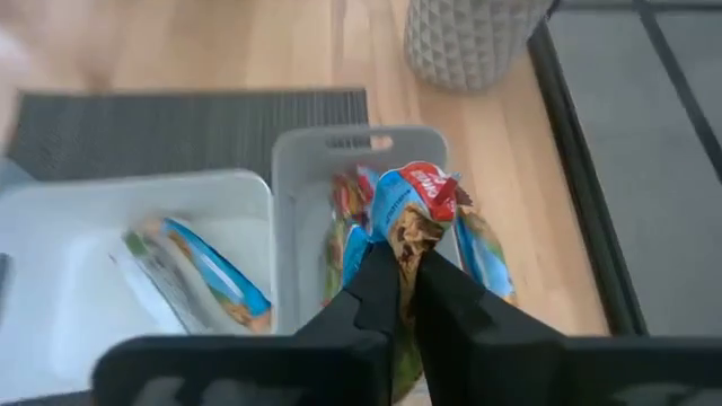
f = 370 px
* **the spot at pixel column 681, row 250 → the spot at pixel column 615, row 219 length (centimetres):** 133.5
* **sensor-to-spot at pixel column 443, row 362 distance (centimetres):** 7.2
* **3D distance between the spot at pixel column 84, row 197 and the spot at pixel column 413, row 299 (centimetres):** 28.4
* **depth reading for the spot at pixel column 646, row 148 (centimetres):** 147.1
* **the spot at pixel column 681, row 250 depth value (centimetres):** 130.4
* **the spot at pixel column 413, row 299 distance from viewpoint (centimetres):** 9.1
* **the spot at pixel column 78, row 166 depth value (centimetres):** 34.9
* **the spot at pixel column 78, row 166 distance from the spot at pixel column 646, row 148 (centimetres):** 183.6
